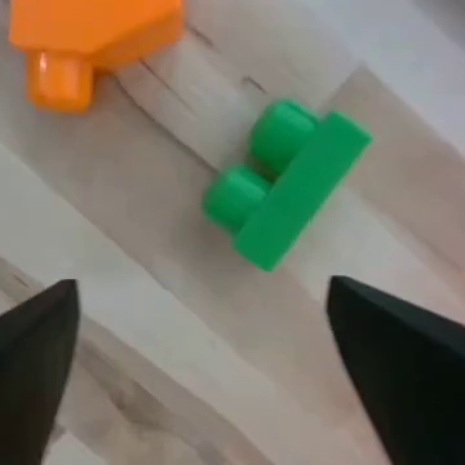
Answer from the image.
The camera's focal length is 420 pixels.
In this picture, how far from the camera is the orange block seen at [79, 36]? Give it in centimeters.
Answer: 15.5 cm.
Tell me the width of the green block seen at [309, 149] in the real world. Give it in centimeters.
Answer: 3.6 cm.
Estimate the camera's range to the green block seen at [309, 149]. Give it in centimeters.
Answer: 15.8 cm.
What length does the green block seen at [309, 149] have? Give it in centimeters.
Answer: 5.7 cm.
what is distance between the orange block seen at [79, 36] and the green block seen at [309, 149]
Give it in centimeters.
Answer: 9.5 cm.
